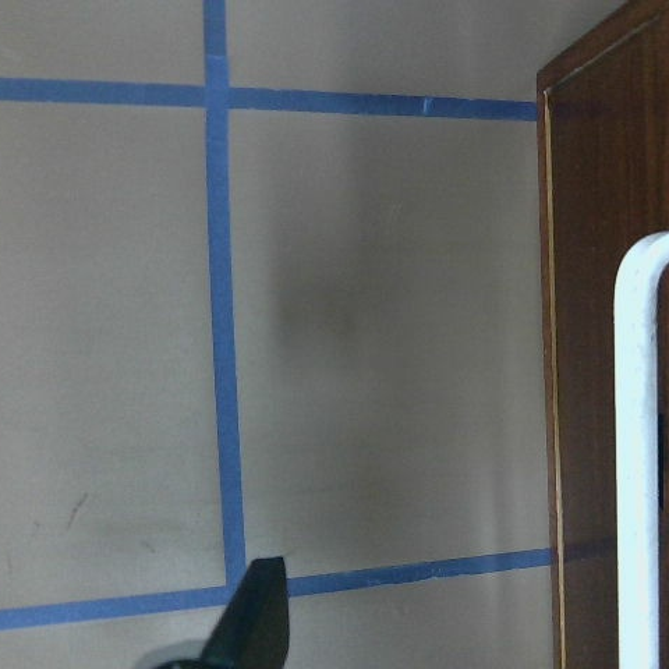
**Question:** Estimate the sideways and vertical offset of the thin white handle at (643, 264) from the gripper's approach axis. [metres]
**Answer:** right 0.049 m, then up 0.075 m

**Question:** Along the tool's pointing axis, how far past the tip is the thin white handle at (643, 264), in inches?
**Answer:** 1.4 in

